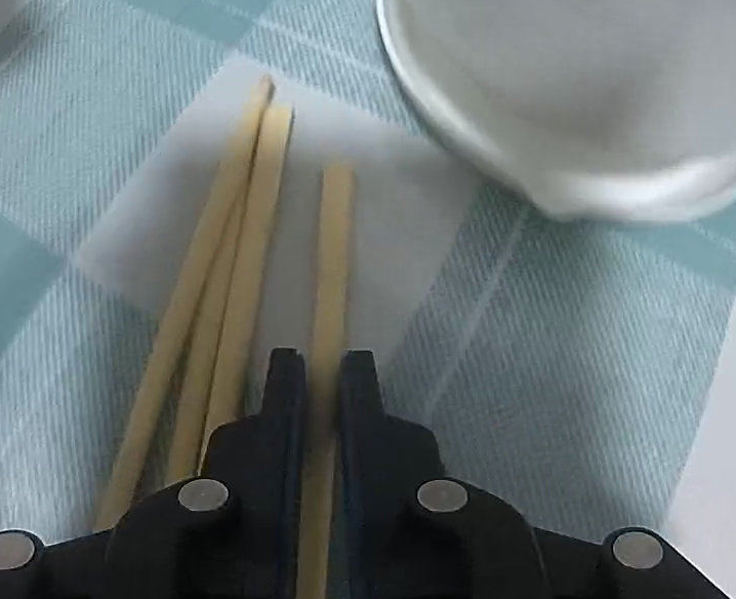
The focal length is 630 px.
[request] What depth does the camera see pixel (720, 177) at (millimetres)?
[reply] 128 mm, roughly.
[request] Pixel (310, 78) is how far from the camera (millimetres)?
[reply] 154 mm, roughly.
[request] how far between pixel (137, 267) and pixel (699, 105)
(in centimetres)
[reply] Approximately 12.0 cm.
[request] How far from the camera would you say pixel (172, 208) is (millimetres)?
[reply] 140 mm, roughly.
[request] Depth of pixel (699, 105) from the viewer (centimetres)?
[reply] I'd say 9.7 cm.
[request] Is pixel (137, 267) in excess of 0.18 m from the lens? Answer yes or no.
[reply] No
